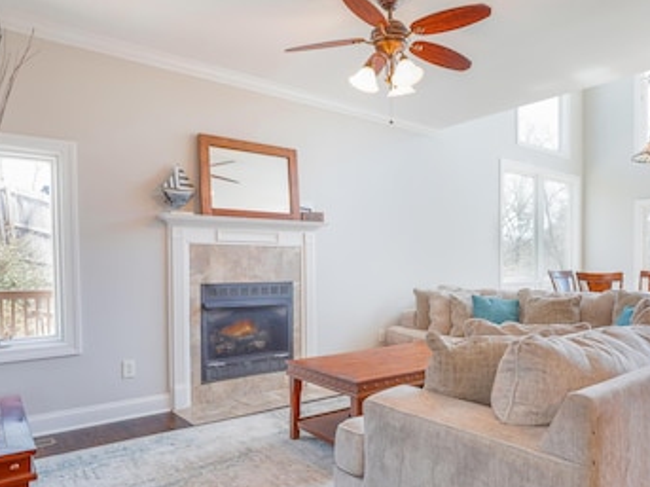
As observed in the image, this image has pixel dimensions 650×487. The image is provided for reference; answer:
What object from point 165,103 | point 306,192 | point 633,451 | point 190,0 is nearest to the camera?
point 633,451

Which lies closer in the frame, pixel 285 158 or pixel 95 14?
pixel 95 14

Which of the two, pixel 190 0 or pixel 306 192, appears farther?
pixel 306 192

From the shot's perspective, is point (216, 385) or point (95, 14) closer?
point (95, 14)

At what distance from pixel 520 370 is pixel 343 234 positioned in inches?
140

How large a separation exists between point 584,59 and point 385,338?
3080mm

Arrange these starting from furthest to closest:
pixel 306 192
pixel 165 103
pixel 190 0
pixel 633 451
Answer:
pixel 306 192 → pixel 165 103 → pixel 190 0 → pixel 633 451

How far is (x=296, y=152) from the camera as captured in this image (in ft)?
15.3

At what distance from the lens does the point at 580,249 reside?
7483 mm

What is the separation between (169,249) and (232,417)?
1362mm

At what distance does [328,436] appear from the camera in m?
2.92

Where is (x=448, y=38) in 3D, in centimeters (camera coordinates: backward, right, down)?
(-348, 88, -142)

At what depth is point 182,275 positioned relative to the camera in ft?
12.9

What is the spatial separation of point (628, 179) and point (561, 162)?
0.98 m

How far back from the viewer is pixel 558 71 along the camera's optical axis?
3.94 meters

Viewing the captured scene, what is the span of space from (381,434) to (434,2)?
2.55 meters

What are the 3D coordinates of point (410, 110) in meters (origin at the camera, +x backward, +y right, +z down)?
(-5.08, 0.90, -1.35)

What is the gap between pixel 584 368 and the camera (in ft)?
4.70

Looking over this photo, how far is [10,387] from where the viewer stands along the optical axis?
3307mm

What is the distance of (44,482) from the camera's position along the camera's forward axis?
2.65 metres

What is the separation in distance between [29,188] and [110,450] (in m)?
1.80

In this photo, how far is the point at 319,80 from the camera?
4.35 meters

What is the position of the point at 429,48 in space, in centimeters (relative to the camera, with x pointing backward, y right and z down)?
(-291, 62, -113)
